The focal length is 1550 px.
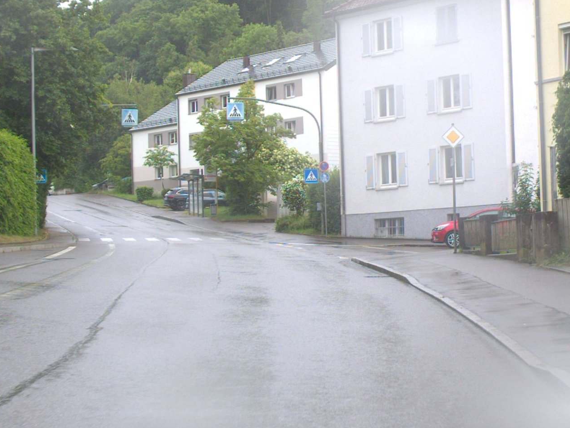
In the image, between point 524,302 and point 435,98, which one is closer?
point 524,302

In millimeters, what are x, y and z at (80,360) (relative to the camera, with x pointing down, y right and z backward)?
(1343, -1883, -14276)

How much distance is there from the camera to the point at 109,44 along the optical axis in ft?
224

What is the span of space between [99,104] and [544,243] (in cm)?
4240

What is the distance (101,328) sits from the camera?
17994mm

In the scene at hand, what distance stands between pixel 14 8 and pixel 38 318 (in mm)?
49323

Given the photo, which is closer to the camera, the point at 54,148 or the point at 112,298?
the point at 112,298

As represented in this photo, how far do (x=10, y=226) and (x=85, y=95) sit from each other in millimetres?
16231

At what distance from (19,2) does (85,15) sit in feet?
10.9

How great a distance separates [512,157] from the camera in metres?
58.5

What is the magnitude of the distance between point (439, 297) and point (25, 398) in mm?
12327

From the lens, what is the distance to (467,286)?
24268 mm

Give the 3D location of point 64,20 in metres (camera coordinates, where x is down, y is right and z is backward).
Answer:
(-8.99, -10.33, -72.46)

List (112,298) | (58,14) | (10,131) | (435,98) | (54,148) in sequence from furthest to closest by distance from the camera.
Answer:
(54,148) → (58,14) → (435,98) → (10,131) → (112,298)

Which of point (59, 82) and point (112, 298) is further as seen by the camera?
point (59, 82)

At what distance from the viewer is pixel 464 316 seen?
1936 cm

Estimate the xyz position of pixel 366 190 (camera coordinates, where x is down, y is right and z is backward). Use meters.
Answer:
(-0.99, 3.42, -64.91)

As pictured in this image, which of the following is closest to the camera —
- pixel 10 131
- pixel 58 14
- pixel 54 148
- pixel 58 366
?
pixel 58 366

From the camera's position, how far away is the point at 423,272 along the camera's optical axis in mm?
28489

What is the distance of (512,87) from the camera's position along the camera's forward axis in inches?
2302

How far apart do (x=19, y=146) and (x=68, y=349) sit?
42983mm

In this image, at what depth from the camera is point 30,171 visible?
193ft

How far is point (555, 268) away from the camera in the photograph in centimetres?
2780
